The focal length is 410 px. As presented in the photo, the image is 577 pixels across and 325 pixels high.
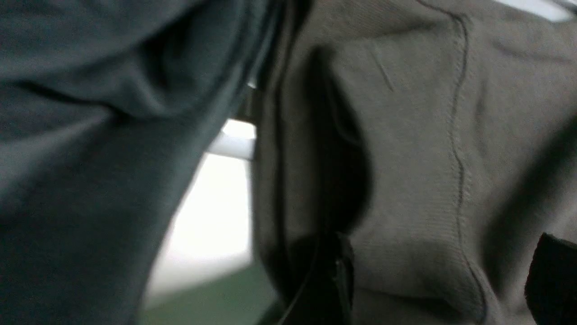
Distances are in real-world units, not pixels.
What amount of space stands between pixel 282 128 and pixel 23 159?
7.2 cm

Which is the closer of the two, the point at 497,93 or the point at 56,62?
the point at 56,62

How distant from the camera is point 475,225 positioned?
6.74 inches

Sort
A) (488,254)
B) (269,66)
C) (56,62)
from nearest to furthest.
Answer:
1. (56,62)
2. (269,66)
3. (488,254)

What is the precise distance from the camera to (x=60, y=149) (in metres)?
0.098

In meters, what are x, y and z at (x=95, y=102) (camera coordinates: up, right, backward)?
(0.016, -0.048, -0.101)

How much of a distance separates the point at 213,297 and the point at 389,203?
0.067 metres

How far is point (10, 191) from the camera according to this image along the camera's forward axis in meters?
0.093

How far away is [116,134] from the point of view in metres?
0.103

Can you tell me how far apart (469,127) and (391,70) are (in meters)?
0.050

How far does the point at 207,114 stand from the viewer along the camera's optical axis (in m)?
0.109

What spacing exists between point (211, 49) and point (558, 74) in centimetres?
18.6

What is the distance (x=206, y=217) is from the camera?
0.428 feet

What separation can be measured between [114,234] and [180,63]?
45 mm

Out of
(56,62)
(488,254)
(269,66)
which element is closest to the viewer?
(56,62)

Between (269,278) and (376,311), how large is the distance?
0.142 feet

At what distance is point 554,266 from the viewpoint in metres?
0.108

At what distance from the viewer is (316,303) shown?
0.275 feet

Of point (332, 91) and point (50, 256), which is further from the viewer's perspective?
point (332, 91)

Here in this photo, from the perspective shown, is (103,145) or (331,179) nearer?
(103,145)

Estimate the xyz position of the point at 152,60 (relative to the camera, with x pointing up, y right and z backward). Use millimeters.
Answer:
(27, -35, -104)

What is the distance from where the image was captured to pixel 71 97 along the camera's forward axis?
0.323ft

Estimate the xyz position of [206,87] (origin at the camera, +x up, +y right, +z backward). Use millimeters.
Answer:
(21, -22, -109)
